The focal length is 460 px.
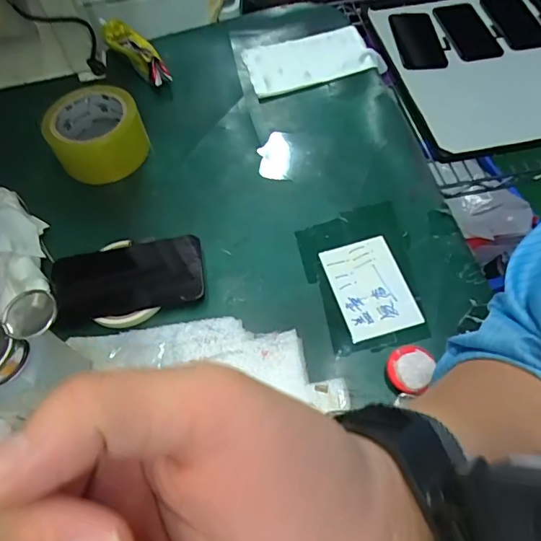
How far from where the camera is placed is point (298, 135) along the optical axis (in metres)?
0.531

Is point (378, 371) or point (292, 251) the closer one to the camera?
point (378, 371)

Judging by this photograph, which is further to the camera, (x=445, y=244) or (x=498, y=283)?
(x=498, y=283)

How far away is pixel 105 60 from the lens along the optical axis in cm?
61.8

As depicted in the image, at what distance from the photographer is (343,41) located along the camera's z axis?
59.2 cm

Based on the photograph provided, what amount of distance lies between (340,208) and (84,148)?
10.78 inches

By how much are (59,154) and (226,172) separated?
17.8 centimetres

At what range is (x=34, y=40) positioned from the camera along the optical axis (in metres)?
0.600

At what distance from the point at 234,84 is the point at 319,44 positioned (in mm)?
126

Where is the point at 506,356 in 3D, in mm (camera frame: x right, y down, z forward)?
(135, 49, 265)

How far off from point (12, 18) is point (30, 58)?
2.41 inches

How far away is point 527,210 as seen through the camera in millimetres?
1014

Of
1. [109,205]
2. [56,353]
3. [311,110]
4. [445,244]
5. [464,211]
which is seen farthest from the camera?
[464,211]

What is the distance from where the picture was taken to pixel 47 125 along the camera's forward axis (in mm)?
488

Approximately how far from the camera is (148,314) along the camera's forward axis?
1.364 ft

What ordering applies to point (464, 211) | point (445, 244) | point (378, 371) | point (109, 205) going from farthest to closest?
point (464, 211) > point (109, 205) > point (445, 244) > point (378, 371)

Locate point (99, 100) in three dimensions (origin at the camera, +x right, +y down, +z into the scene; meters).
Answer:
(-0.191, -0.189, 0.517)

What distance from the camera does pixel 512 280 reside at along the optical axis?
28.8cm

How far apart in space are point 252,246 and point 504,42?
58.7 centimetres

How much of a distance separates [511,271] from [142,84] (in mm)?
493

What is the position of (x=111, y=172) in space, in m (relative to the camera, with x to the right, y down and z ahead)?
(-0.175, -0.109, 0.511)

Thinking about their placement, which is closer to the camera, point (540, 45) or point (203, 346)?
point (203, 346)

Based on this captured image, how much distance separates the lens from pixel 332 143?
522 millimetres
